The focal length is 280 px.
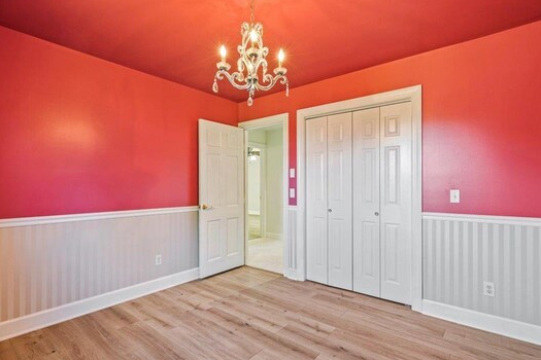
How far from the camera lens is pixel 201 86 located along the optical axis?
3774 millimetres

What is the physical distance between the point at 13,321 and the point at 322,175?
10.7 ft

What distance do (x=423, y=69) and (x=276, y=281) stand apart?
9.81ft

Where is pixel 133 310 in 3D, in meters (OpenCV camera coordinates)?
(-1.39, 1.32, 2.95)

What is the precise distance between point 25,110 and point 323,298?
341 centimetres

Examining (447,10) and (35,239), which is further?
(35,239)

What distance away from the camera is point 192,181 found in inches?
151

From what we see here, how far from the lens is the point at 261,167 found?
21.7ft

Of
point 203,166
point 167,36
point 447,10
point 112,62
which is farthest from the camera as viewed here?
point 203,166

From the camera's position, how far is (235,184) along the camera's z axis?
420 cm

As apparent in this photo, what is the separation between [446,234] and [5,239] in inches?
153

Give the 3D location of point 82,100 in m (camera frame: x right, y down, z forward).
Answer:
(-1.88, -0.81, 2.85)

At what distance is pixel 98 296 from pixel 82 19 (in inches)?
102

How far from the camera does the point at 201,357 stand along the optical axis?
2146 mm

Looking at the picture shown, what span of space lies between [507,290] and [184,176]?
3.58 metres

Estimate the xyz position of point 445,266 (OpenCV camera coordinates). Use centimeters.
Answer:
(166, 82, 262)

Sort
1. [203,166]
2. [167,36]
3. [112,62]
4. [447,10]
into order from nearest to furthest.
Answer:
1. [447,10]
2. [167,36]
3. [112,62]
4. [203,166]

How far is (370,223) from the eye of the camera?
124 inches

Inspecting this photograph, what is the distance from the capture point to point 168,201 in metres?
3.59

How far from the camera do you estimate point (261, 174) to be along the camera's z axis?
6642mm

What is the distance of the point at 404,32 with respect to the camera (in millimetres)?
2355

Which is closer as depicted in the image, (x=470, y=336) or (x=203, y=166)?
(x=470, y=336)
